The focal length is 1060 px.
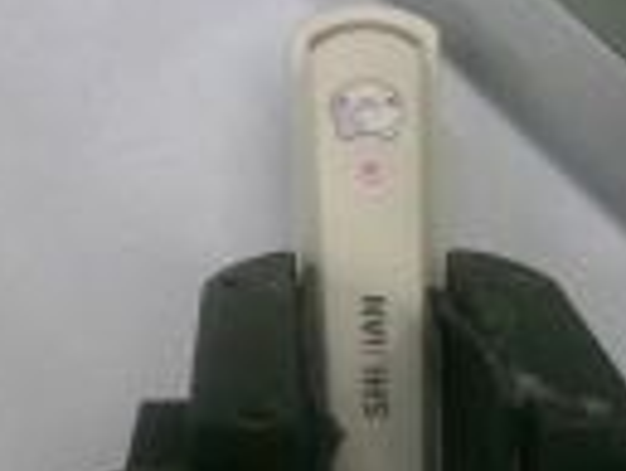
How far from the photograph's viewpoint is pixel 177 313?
4.83 inches

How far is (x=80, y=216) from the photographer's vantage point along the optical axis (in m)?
0.128

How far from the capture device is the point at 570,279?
11.7cm

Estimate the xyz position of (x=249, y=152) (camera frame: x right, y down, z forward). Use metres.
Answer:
(-0.007, -0.009, 0.126)

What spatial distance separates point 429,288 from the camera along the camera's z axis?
0.095m

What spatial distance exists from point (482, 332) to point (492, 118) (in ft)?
0.140

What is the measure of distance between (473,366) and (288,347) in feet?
0.049

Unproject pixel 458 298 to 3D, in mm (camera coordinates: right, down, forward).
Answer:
(13, 6, 92)

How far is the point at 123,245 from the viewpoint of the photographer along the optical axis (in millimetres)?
126

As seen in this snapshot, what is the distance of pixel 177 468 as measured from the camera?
2.84 inches

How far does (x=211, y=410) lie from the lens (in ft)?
0.245

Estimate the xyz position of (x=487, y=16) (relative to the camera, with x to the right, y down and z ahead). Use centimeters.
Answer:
(2.0, -2.5, 12.5)

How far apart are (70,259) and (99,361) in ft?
0.043

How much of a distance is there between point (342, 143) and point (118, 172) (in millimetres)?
41

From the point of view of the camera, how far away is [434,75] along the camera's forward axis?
9.8 centimetres

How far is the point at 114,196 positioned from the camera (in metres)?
0.127
